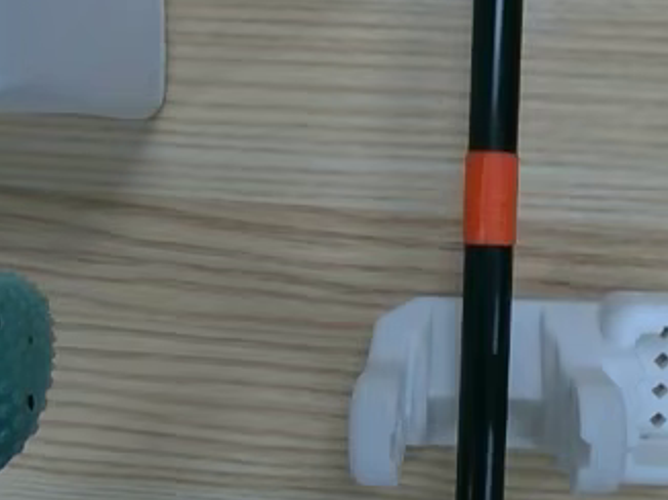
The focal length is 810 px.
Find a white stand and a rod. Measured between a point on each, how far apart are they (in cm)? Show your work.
White stand: pixel (605, 371), depth ~ 18.8 cm
Rod: pixel (472, 427), depth ~ 18.9 cm
Offset in the image plane ~ 3.4 cm
Depth offset = 18.9 - 18.8 = 0.1 cm
Total distance = sqrt(offset in the image plane**2 + depth offset**2) = sqrt(3.4**2 + 0.1**2) = 3.4 cm
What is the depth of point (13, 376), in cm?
10.2
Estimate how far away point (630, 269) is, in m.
0.22
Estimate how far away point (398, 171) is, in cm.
21.5
